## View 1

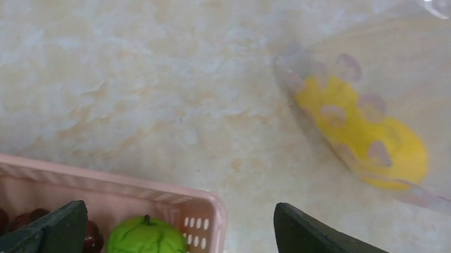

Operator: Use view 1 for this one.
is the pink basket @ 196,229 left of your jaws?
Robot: nope
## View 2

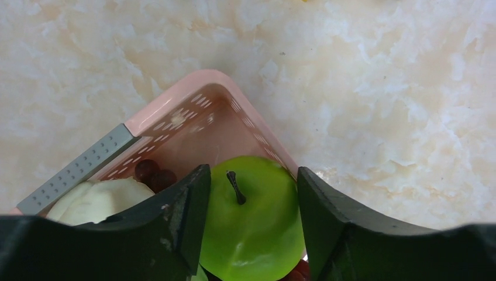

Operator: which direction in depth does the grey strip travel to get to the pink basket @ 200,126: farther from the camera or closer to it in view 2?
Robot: farther
